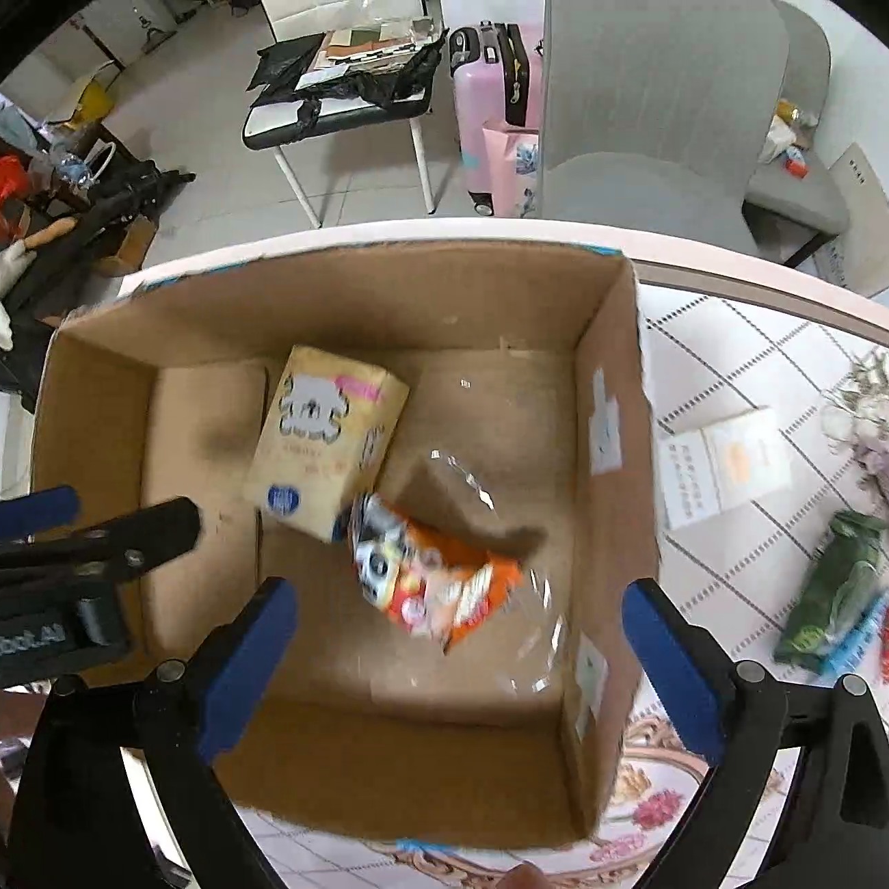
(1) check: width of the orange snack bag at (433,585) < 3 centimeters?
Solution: no
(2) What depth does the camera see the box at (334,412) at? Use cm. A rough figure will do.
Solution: 21
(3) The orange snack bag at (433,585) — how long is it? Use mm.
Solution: 78
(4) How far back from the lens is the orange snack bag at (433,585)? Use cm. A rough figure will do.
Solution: 20
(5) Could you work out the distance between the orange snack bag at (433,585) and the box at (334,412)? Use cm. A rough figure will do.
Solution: 10
